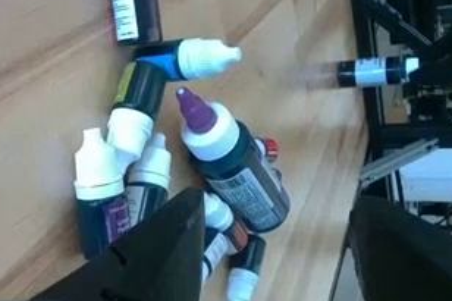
1. If this image were shown on a transparent display and viewed from its back, is the white cap at (99, 173) to the right or left of the small dark food coloring bottle at (250, 260)?
right
2. If the image were spun a whole turn in its own plane, would the small dark food coloring bottle at (250, 260) lie to the right or left of the white cap at (99, 173)?
right
3. After applying np.flipud to the image, which would appear higher, the small dark food coloring bottle at (250, 260) or the white cap at (99, 173)?
the small dark food coloring bottle
4. Does `assert z(the white cap at (99, 173)) <= z(the small dark food coloring bottle at (250, 260))` pass, with z the distance along the camera's optical axis?
yes
